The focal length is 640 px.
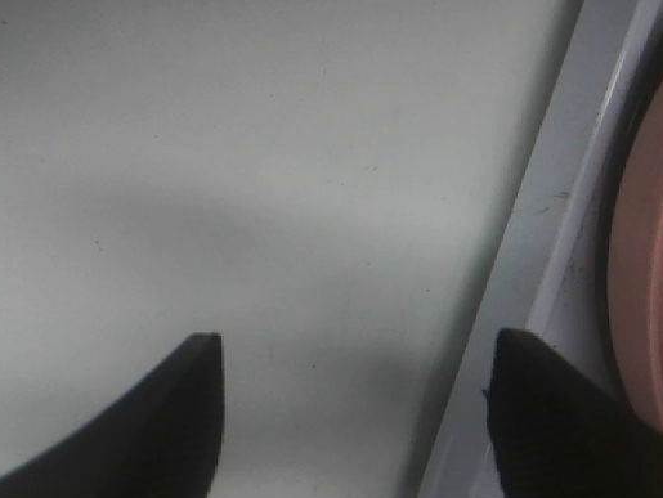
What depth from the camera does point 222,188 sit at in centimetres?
21.6

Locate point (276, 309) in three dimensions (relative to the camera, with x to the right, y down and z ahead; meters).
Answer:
(-0.020, 0.022, 0.234)

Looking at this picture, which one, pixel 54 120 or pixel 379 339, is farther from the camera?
pixel 379 339

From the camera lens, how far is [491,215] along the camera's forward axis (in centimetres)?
24.8

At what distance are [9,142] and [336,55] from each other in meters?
0.104

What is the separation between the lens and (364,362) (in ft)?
0.820

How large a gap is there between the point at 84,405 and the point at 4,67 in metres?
0.111

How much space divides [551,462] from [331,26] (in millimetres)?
161

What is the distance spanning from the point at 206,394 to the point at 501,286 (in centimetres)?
13.9

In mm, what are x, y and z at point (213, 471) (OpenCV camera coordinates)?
(-20, 38, 113)

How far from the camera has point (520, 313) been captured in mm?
207

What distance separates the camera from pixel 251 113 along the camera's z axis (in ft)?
0.696

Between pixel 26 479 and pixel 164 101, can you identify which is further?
pixel 164 101

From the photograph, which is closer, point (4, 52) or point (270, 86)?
point (4, 52)

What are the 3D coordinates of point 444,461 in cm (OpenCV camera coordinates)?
(3.6, 6.7, 20.7)

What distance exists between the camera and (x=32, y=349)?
213mm

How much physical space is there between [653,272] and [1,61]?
189 millimetres

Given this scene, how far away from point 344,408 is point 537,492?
15.6cm

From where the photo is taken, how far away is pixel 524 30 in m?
0.232

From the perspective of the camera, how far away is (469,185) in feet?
0.795

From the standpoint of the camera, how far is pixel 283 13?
206mm

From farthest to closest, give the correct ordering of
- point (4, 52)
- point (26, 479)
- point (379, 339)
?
point (379, 339), point (4, 52), point (26, 479)

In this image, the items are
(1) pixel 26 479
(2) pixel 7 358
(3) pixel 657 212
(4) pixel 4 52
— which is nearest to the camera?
(1) pixel 26 479
